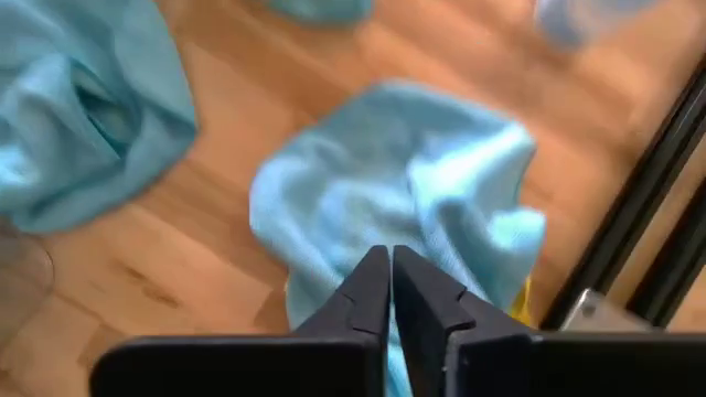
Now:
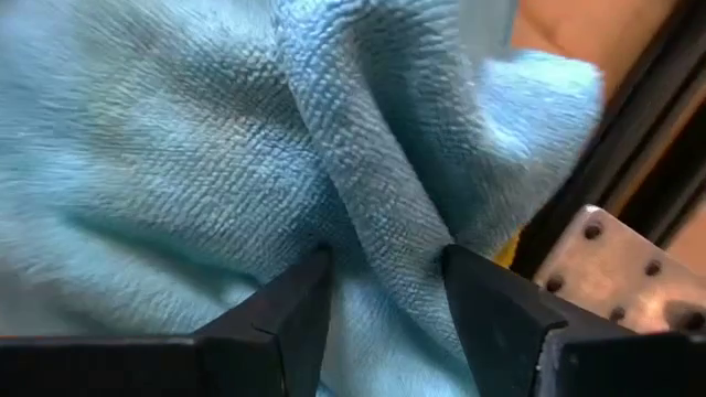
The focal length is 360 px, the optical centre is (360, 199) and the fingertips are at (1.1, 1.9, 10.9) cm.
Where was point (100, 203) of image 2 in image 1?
[345, 262]
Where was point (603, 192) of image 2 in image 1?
[596, 284]
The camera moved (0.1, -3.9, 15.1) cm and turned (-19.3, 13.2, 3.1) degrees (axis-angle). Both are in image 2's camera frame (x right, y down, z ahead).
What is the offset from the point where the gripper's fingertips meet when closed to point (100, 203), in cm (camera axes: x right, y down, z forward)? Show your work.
Same point in image 1: (345, 262)
Lens distortion: small
Without the rotation = (345, 262) rotated by (19.3, -13.2, -3.1) degrees = (259, 142)
Shift in x = 259 - 100 = 159 px
Pixels from centre = 259 - 360 = -101 px
Depth = (focal length * move right - pixels from centre * move ahead) / shift = (360 * 0.1 - (-101) * 15.1) / 159 = (36 - (-1525.1)) / 159 = 1561.1 / 159 = 9.8 cm
Right of the camera = (x - centre x) * depth / focal length = (100 - 360) * 9.8 / 360 = -7.1 cm
Down from the camera = (y - centre y) * depth / focal length = (203 - 199) * 9.8 / 360 = 0.1 cm
Offset = (right, down, depth) - fingertips = (-7.1, 0.1, 9.8) - (1.1, 1.9, 10.9) = (-8.2, -1.8, -1.1) cm
Is that point where the fingertips would close? no
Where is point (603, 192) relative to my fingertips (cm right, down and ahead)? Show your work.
Same point in image 1: (596, 284)
Lens distortion: small
Without the rotation = (596, 284) rotated by (19.3, -13.2, -3.1) degrees = (489, 149)
Shift in x = 489 - 603 = -114 px
Pixels from centre = 489 - 360 = 129 px
Depth = (focal length * move right - pixels from centre * move ahead) / shift = (360 * 0.1 - 129 * 15.1) / (-114) = (36 - 1947.9) / (-114) = -1911.9 / (-114) = 16.8 cm
Right of the camera ~ 11.5 cm
Down from the camera ~ -0.3 cm
Offset = (right, down, depth) - fingertips = (11.5, -0.3, 16.8) - (1.1, 1.9, 10.9) = (10.4, -2.2, 5.9) cm
Is that point where the fingertips would close? no
